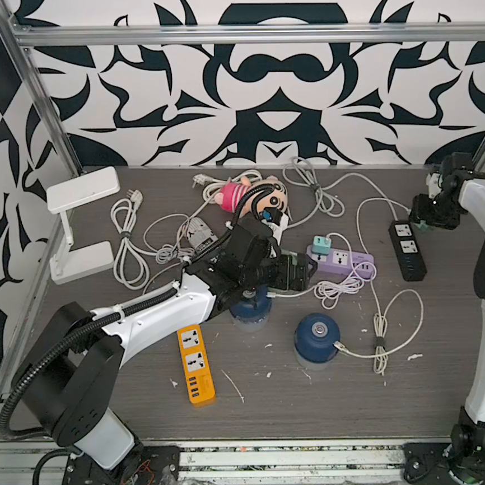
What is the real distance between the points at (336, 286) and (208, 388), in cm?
35.3
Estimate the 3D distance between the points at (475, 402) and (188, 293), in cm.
48.8
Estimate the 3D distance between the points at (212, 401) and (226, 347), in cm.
11.3
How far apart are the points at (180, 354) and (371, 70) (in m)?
0.787
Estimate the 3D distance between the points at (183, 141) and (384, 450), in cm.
87.9
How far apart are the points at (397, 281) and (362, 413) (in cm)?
31.6
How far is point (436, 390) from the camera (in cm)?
84.7
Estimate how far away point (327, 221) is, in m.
1.103
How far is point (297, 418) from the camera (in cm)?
80.6
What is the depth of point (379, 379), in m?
0.849
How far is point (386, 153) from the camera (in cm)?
123.7
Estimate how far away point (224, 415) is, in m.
0.816
